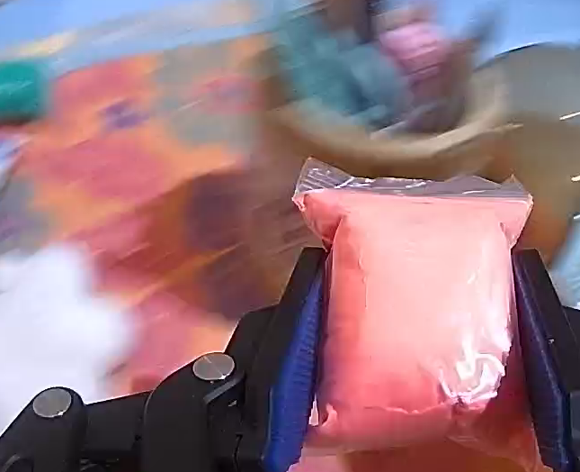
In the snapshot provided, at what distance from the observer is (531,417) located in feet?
0.296

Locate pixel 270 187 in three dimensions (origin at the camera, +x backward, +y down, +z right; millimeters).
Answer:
(-212, -18, -8)

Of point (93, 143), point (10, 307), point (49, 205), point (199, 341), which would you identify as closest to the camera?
point (10, 307)

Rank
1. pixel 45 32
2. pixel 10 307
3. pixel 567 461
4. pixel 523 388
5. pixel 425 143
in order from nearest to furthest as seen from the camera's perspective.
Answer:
pixel 567 461 → pixel 523 388 → pixel 425 143 → pixel 10 307 → pixel 45 32

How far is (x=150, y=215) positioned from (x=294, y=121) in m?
0.142

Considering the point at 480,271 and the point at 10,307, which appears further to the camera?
the point at 10,307

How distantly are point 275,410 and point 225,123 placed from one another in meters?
0.276

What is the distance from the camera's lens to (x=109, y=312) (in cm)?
22.5

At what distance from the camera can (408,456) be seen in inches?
8.83

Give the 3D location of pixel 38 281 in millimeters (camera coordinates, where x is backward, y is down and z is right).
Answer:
(-223, 24, -109)

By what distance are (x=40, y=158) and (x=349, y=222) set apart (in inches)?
10.07

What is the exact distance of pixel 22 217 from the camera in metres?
0.281

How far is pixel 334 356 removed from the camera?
0.097 metres

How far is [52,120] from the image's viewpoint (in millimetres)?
323

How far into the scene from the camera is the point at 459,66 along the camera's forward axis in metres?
0.197

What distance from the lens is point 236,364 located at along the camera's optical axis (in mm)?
85

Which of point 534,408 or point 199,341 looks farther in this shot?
point 199,341

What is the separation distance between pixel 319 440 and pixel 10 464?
0.179 ft

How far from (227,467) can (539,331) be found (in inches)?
2.12

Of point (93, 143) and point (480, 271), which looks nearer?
point (480, 271)

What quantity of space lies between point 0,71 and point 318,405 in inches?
12.09

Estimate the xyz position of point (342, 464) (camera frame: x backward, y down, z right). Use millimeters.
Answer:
(-222, 98, 17)

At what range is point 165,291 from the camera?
266mm
